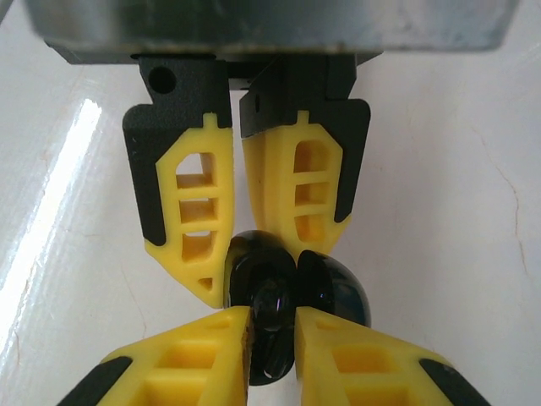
(1) How much distance separates the camera from point [269, 242]?
a) 5.5 cm
b) 9.7 cm
Solution: b)
(2) How far from the camera would you say point [506, 110] is?
a) 30.1 cm
b) 16.9 cm
c) 9.5 cm
Solution: a)
(3) Where along the depth axis is point [166, 62], counting from the camera?
a) 7.5 cm
b) 13.8 cm
Solution: a)
(4) Say whether point [539, 156] sits closer to the lens than point [426, 307] does.
a) Yes
b) No
Solution: b)
